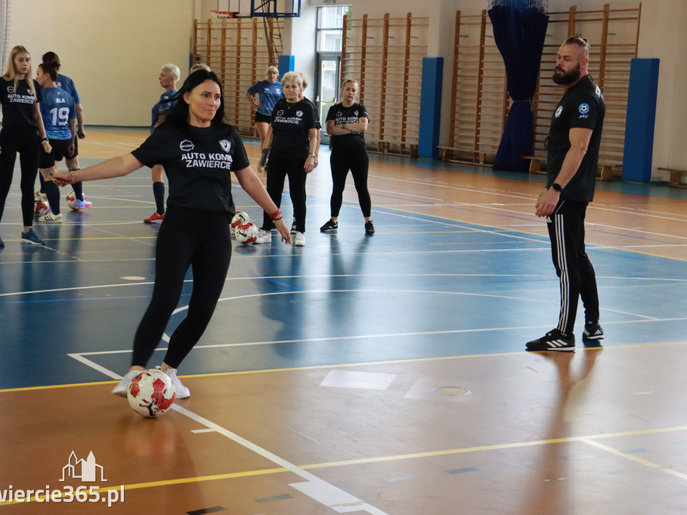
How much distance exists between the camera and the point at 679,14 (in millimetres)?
17279

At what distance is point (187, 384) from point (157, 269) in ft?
2.59

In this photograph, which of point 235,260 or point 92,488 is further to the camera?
point 235,260

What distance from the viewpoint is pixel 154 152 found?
167 inches

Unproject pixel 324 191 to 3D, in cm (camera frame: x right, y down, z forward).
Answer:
(-30, -105, 1484)

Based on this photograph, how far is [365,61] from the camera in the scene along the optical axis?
2464 cm

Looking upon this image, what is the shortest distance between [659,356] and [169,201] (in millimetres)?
3134

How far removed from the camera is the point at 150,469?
11.8 ft

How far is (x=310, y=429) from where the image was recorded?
4145 mm

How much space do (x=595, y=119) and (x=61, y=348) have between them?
134 inches

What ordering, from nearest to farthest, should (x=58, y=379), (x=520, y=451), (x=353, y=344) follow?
(x=520, y=451), (x=58, y=379), (x=353, y=344)

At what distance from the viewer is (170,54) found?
3139cm

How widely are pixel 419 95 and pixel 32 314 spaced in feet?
59.8

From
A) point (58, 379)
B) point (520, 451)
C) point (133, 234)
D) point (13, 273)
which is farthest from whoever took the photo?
point (133, 234)

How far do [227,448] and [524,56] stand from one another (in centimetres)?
1689

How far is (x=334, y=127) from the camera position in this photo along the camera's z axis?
1054cm

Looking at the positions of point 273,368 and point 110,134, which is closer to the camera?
point 273,368

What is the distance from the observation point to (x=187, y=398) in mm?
4533

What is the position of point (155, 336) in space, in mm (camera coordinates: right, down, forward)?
(-856, 359, 4264)

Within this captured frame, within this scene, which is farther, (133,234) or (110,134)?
(110,134)

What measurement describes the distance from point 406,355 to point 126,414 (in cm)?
185

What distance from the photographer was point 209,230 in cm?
427

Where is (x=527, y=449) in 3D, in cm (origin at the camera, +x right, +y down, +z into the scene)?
(79, 82, 400)
